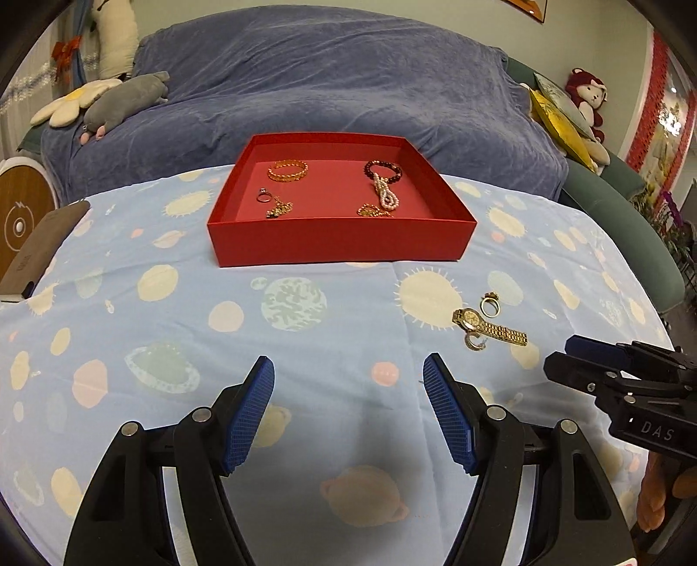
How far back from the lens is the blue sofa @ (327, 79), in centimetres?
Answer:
around 83.7 cm
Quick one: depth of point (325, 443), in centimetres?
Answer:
around 14.5 cm
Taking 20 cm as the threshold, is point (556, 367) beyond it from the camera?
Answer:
no
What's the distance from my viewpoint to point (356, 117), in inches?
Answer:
around 26.9 in
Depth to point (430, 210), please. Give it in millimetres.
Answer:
around 319 mm
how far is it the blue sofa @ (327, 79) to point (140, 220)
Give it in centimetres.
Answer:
around 98.0 cm
